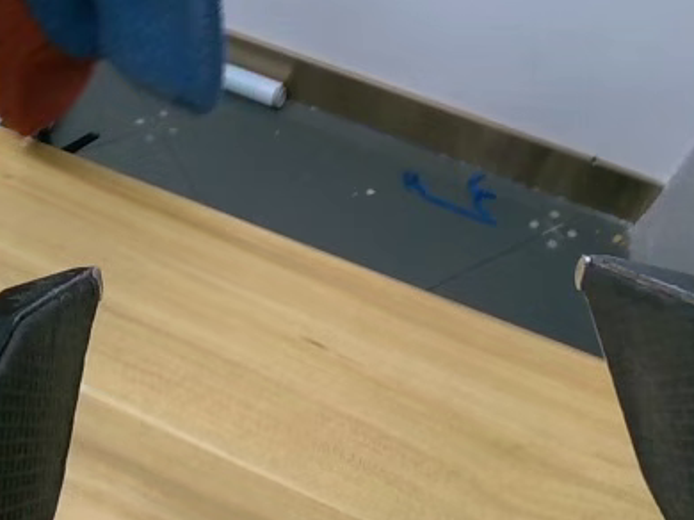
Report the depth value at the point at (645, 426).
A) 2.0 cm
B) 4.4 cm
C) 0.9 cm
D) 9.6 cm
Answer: D
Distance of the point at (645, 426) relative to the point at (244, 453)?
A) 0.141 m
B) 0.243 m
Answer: A
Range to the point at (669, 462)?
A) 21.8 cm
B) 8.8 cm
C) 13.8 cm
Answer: B
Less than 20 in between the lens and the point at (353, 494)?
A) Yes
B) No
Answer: A
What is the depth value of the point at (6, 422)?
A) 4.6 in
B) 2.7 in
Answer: B
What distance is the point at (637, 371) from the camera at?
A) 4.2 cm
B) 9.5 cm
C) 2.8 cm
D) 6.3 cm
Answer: B
